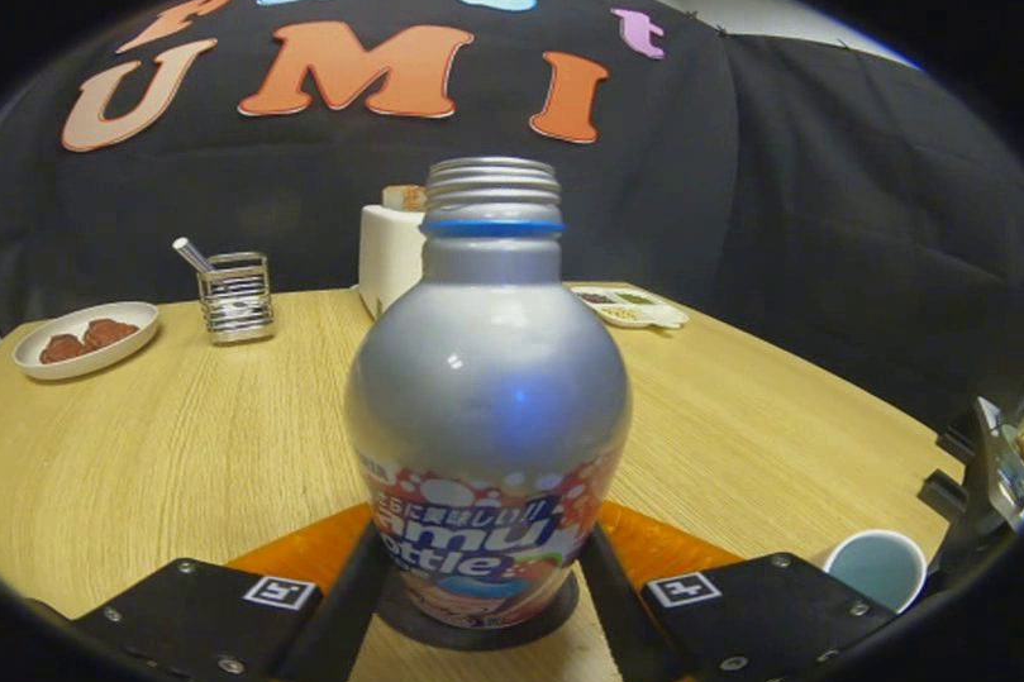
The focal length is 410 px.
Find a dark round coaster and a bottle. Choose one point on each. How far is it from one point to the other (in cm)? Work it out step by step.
Dark round coaster: pixel (413, 624), depth ≈ 12.8 cm
Bottle: pixel (486, 405), depth ≈ 7.4 cm
Offset in the image plane ≈ 11.0 cm
Depth offset = 12.8 - 7.4 = 5.4 cm
Distance = sqrt(offset in the image plane^2 + depth offset^2) = sqrt(11.0^2 + 5.4^2) = 12.3 cm
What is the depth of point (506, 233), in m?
0.078
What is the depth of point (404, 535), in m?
0.094
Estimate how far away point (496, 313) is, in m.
0.078
